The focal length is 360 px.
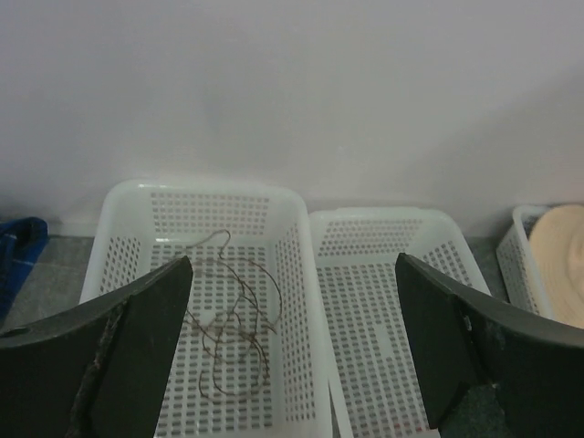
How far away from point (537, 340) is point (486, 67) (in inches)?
15.69

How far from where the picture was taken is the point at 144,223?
0.51m

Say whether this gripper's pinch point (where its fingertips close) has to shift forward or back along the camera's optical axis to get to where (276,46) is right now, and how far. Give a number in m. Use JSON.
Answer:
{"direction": "forward", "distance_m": 0.186}

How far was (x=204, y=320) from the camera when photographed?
1.620 feet

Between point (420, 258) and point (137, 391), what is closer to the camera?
point (137, 391)

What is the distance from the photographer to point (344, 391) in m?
0.49

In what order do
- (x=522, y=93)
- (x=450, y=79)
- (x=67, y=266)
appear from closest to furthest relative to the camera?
(x=450, y=79) < (x=522, y=93) < (x=67, y=266)

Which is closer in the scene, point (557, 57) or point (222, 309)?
point (557, 57)

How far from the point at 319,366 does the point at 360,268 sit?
9.12 inches

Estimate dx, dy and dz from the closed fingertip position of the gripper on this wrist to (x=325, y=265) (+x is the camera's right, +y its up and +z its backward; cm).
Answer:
(4.8, -5.4, -43.6)

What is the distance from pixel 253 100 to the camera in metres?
0.39

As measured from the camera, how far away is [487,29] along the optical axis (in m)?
0.34

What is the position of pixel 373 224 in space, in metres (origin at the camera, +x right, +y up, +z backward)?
(0.118, -0.006, -0.555)

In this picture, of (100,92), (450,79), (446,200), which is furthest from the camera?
(446,200)

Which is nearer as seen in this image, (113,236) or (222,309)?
(113,236)

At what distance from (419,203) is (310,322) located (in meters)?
0.29

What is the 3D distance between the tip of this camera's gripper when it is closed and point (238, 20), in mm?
257

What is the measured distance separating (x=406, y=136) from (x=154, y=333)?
0.42m

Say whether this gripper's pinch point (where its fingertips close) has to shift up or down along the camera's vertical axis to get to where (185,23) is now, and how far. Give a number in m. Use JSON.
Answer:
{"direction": "up", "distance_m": 0.190}

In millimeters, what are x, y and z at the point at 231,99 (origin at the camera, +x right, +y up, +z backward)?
(-71, 129, -382)

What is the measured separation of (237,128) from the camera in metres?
0.42

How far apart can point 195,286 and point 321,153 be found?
260 mm

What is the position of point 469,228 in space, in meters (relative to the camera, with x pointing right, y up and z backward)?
(0.336, -0.016, -0.694)

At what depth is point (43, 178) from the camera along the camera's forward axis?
1.493 feet

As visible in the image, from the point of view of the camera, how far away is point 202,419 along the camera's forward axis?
432mm

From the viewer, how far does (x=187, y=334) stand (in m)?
0.48

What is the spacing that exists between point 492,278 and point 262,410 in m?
0.48
